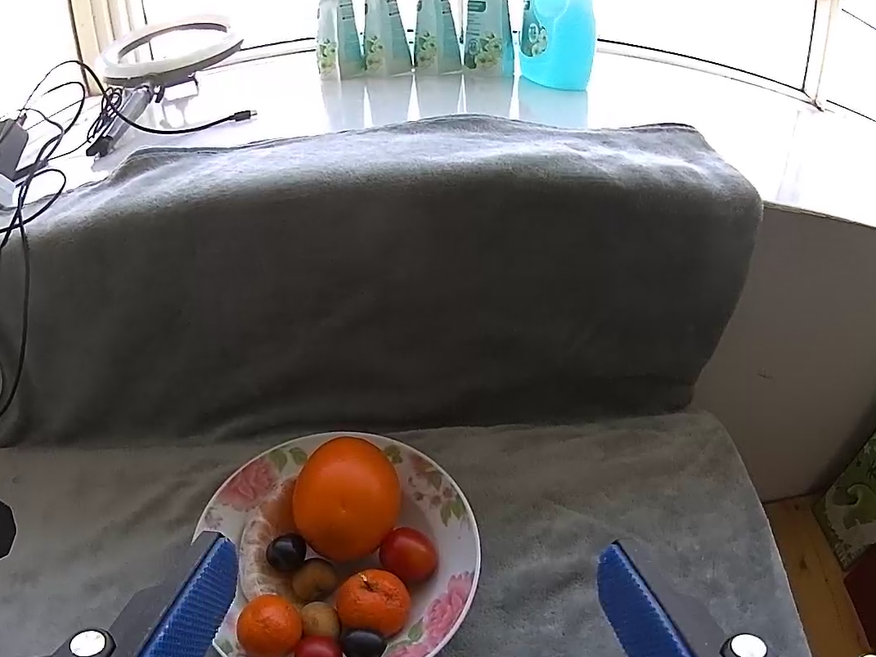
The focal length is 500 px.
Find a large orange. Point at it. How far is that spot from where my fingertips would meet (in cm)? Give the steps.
Where the fingertips would meet: at (417, 542), depth ≈ 12.9 cm
Large orange: at (348, 497), depth ≈ 27.8 cm
Ahead = object depth - fingertip depth = 27.8 - 12.9 = 14.9 cm
Right of the fingertips ≈ -3.8 cm
Down from the fingertips ≈ 1.7 cm
Straight-line distance = √(ahead² + right² + down²) = √(14.9² + (-3.8)² + 1.7²) = 15.5 cm
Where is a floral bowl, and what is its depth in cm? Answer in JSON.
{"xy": [452, 575], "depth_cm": 28.3}
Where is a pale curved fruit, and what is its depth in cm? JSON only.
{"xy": [257, 559], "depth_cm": 28.3}
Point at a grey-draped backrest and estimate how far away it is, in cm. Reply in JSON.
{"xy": [330, 272], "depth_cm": 31.5}
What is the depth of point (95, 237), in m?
0.28
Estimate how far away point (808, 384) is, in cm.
42.3
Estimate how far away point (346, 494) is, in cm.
27.8
